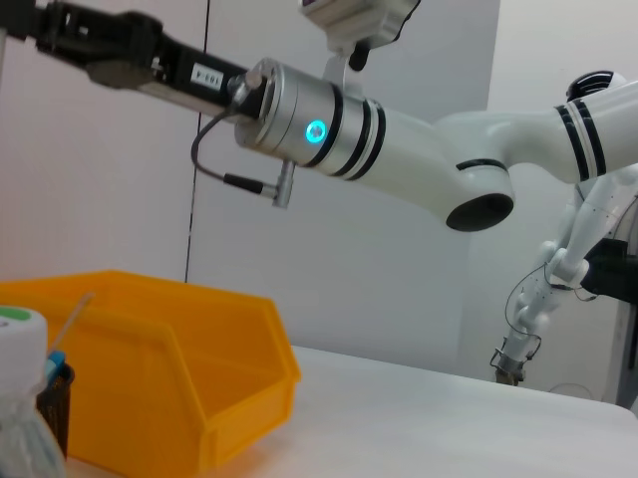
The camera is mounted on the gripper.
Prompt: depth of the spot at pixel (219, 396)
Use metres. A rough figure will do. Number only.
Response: 0.53

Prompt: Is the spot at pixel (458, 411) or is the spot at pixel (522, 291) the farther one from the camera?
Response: spot at pixel (522, 291)

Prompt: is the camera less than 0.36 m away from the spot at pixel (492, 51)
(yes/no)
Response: No.

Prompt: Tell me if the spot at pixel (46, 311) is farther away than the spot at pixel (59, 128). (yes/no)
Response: No.

